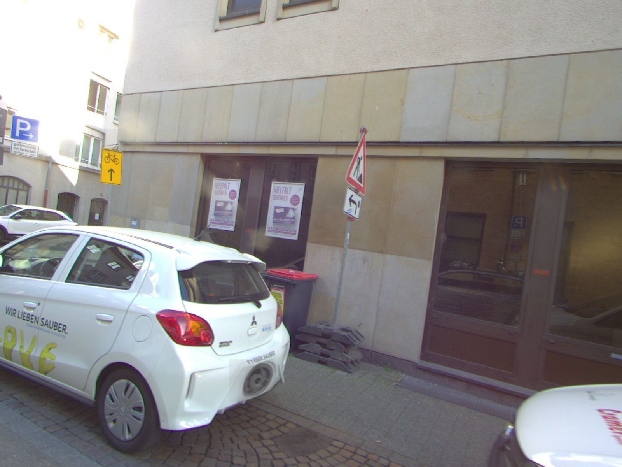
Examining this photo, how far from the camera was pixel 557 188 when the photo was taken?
4.46m

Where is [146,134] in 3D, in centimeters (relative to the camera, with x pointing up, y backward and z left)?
(190, -765, 328)

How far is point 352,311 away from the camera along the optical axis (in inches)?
210

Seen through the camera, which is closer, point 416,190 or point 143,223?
point 416,190

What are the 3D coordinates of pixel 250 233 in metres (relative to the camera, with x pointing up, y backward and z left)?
(0.00, -6.44, 1.02)

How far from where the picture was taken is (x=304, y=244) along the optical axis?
596 cm

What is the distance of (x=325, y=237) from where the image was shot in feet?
18.5

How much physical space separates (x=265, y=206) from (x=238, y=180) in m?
0.76

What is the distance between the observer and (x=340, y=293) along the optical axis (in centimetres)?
498

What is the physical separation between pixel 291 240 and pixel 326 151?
142cm

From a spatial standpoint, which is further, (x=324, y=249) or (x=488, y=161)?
(x=324, y=249)

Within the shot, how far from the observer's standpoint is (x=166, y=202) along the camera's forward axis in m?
7.28

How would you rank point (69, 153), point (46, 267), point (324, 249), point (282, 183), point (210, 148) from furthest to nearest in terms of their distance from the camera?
point (69, 153), point (210, 148), point (282, 183), point (324, 249), point (46, 267)

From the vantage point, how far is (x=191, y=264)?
2807 mm

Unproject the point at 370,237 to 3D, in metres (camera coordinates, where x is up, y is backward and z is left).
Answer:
(-0.06, -5.30, -0.82)

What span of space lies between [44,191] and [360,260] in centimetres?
1813

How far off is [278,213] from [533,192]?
355 centimetres

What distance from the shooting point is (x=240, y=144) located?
6538mm

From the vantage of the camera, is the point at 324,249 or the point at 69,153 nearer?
the point at 324,249

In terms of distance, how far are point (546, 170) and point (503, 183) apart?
465 millimetres

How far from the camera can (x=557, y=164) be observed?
14.7ft

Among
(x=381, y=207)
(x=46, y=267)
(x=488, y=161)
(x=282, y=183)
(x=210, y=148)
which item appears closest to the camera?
(x=46, y=267)

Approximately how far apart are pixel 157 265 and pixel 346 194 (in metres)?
2.96
